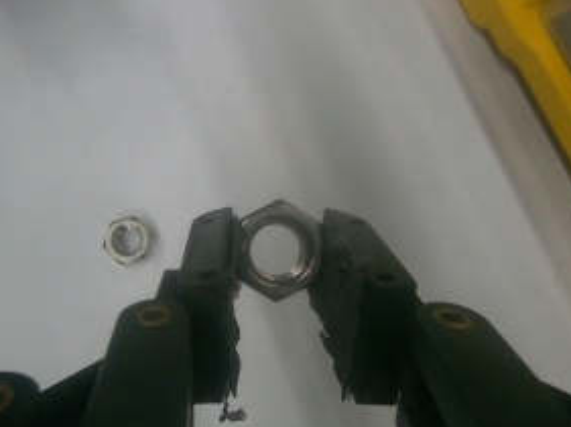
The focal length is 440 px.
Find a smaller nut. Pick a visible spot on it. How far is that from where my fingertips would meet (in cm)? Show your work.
Where the fingertips would meet: pixel (267, 248), depth ≈ 11.2 cm
Smaller nut: pixel (127, 234), depth ≈ 21.8 cm
Ahead = object depth - fingertip depth = 21.8 - 11.2 = 10.6 cm
Right of the fingertips ≈ -6.1 cm
Down from the fingertips ≈ -0.1 cm
Total distance = sqrt(ahead^2 + right^2 + down^2) = sqrt(10.6^2 + (-6.1)^2 + (-0.1)^2) = 12.2 cm
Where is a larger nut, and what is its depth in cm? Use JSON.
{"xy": [277, 281], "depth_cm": 9.3}
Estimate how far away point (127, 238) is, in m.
0.218
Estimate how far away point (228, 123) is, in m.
0.231
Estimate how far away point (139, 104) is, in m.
0.231
